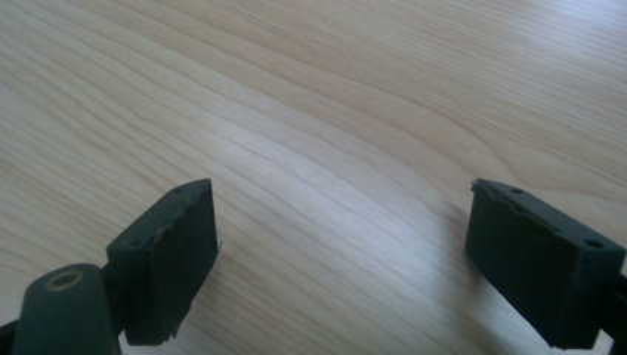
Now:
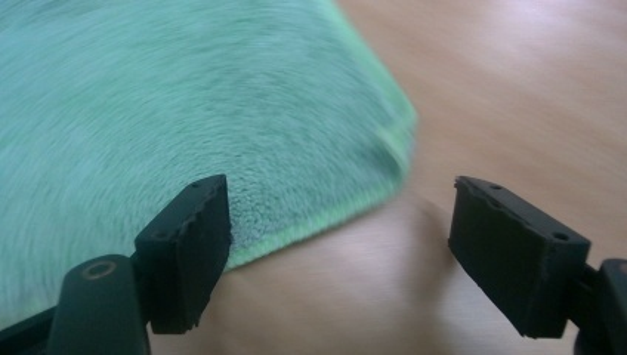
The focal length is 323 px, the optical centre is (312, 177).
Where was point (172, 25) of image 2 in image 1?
out of view
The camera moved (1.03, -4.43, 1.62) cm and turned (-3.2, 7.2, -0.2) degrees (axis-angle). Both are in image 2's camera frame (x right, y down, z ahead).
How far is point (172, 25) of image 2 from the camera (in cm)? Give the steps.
Match in image 1: out of view, so can't triangulate
Estimated depth: about 13.2 cm
